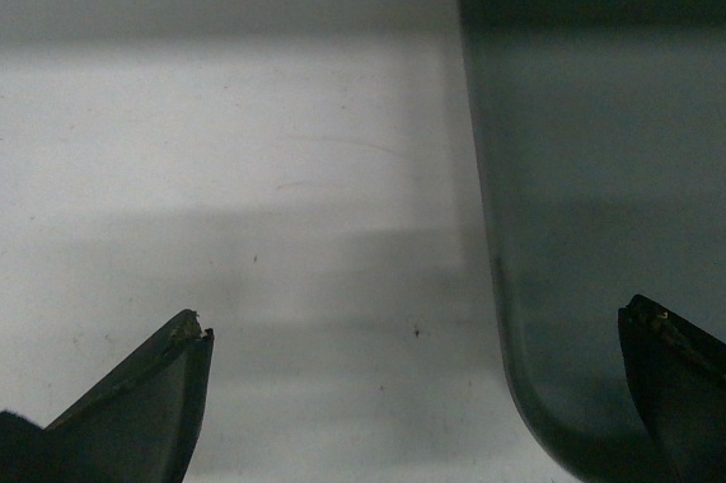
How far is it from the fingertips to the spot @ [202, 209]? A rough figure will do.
It's 72 mm.

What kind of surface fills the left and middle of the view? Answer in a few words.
A plain, whitish flat surface

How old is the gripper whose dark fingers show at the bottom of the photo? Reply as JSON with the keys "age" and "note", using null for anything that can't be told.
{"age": null, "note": "The gripper's age can't be told from the photo."}

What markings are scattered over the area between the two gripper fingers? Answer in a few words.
Small dark specks

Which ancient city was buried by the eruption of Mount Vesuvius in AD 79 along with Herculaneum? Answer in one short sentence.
Pompeii was buried along with Herculaneum.

